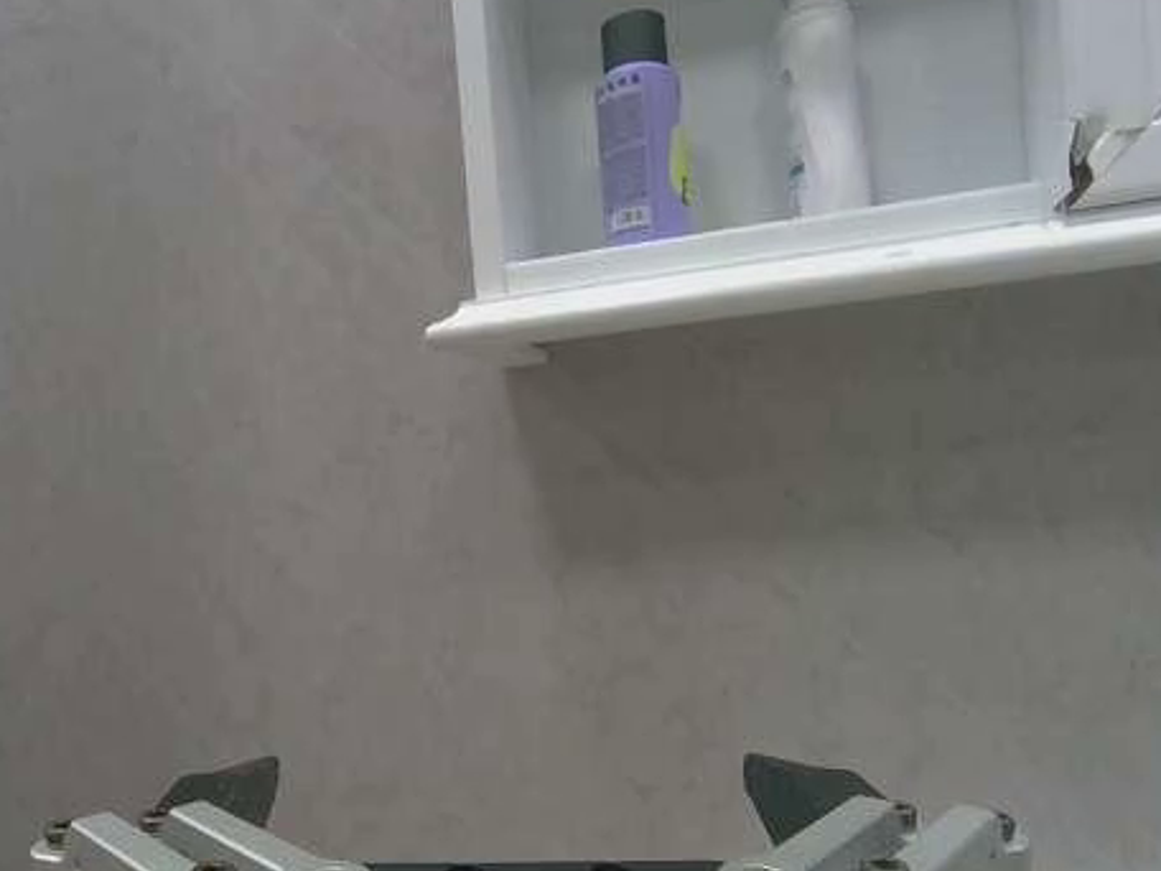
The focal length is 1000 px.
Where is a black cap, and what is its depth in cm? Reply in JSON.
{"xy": [637, 34], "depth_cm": 49.5}
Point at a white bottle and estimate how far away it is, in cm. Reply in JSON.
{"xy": [828, 174], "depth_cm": 50.4}
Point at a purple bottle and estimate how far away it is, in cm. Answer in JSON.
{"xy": [637, 100], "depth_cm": 49.3}
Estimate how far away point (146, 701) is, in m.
0.721
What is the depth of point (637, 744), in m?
0.611
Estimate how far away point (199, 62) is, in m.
0.663
